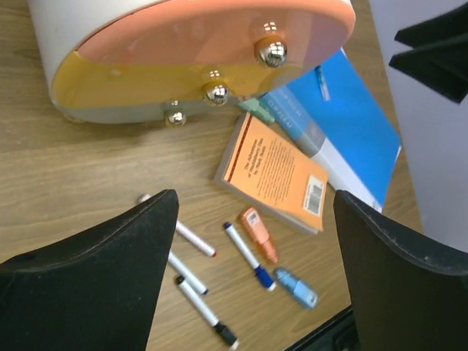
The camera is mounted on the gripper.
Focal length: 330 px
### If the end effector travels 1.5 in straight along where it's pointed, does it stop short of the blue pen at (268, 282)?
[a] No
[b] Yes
b

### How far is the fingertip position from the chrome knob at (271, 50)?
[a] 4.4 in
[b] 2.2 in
a

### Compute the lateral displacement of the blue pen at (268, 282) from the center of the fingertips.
Right by 0.2 in

